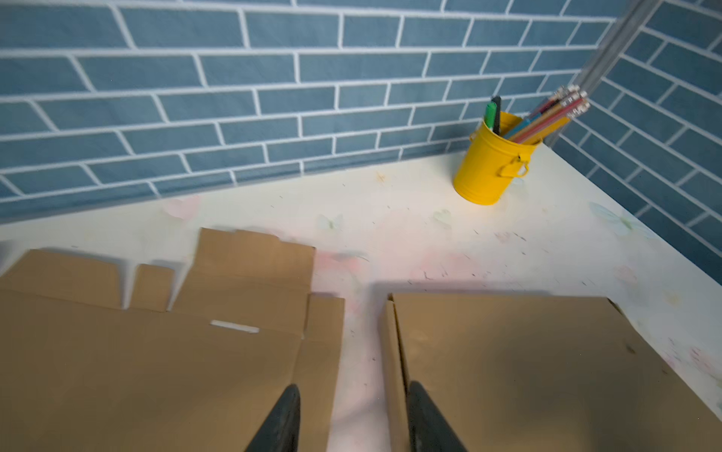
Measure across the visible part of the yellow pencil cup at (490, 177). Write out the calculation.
True size ≈ 11.2 cm
Endpoints: (481, 204), (505, 139)
Apparent size = sqrt((505 - 481)^2 + (204 - 139)^2) = 69 px
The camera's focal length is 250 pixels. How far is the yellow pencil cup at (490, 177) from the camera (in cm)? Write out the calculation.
Distance = focal length * true size / apparent size = 250 * 11.2 / 69 = 40.6 cm
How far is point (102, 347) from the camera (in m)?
0.27
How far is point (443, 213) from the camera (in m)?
0.45
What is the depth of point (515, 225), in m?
0.45
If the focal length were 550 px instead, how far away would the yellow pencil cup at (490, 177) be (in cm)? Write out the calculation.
Distance = focal length * true size / apparent size = 550 * 11.2 / 69 = 89.3 cm
